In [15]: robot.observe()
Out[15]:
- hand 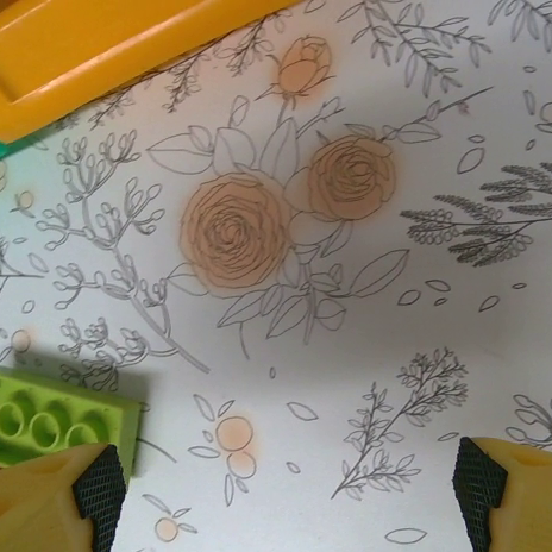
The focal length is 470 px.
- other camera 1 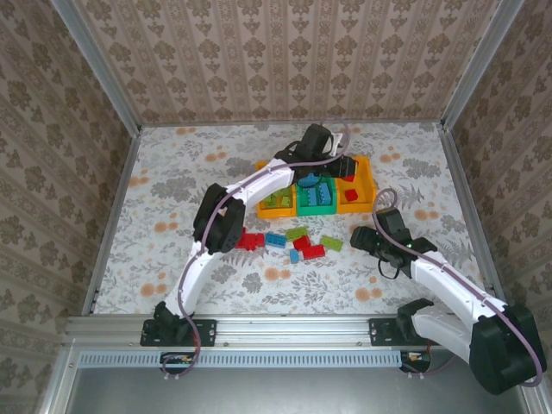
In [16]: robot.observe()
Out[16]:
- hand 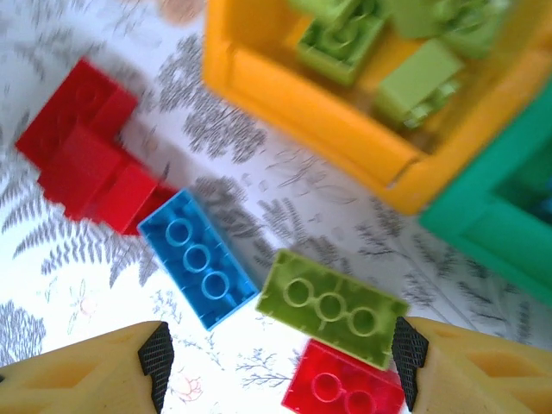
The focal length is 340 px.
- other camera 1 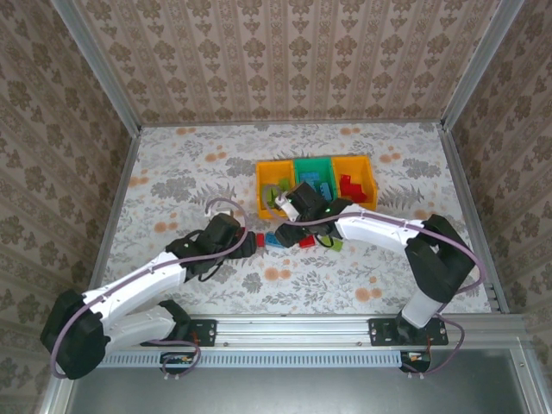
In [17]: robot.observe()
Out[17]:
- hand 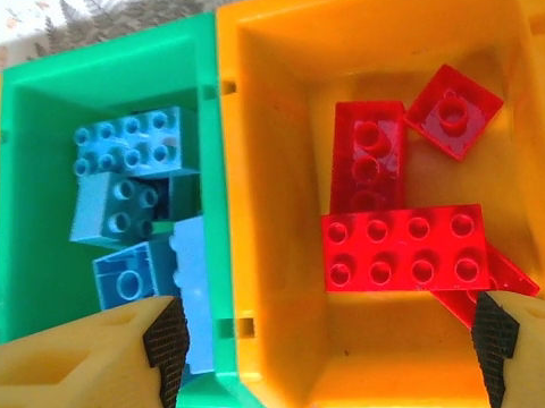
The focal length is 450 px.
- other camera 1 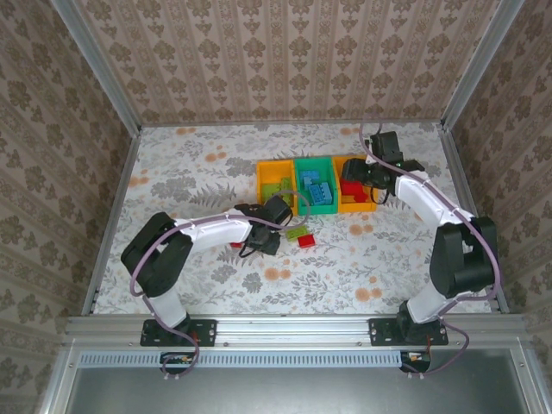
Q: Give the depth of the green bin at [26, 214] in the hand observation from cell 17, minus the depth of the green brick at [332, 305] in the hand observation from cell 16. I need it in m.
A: 0.051
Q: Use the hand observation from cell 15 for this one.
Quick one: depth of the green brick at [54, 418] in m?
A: 0.156
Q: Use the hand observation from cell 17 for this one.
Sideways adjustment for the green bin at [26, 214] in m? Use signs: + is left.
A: +0.141
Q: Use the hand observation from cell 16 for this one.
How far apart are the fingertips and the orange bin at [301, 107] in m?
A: 0.096
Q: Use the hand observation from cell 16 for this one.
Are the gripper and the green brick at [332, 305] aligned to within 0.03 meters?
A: No
